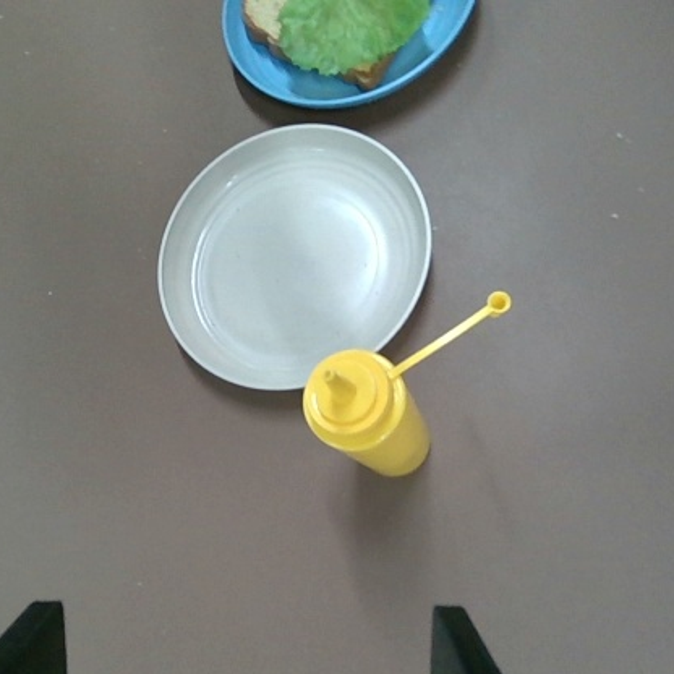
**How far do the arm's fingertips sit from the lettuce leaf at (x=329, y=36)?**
roughly 435 mm

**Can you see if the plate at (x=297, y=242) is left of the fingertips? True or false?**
false

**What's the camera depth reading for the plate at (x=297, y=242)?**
roughly 460 mm

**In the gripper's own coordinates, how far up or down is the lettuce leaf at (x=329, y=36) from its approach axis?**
284 mm up

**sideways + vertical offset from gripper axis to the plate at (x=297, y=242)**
15 mm right, 134 mm up

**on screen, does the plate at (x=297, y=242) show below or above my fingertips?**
above

